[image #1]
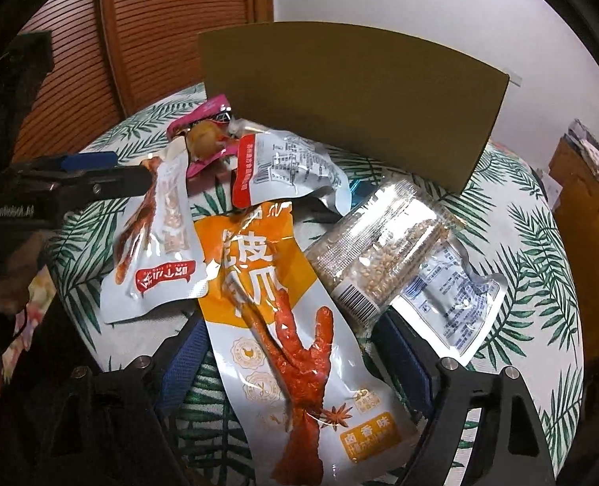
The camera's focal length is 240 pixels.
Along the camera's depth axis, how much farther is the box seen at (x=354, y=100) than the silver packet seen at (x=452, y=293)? 0.06m
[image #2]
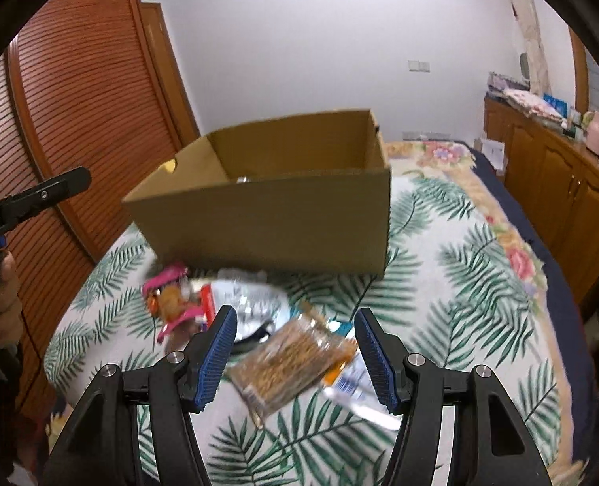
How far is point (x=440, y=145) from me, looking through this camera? 1.04m
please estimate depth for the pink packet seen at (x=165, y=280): 0.27m
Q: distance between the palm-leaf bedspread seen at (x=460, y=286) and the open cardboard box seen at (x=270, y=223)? 0.21m
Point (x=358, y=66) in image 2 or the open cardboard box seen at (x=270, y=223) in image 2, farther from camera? point (x=358, y=66) in image 2
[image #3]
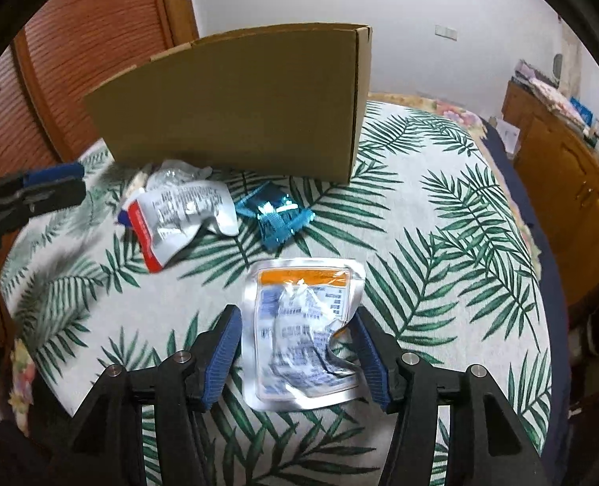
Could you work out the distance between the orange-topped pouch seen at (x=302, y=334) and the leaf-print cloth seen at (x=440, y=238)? 0.12m
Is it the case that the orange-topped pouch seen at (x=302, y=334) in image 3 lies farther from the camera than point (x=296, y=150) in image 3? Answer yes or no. no
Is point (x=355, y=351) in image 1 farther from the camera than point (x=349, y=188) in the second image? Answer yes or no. no
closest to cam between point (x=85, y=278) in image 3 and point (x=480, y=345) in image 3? point (x=480, y=345) in image 3
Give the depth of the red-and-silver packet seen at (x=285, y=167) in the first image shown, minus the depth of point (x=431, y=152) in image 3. -0.08m
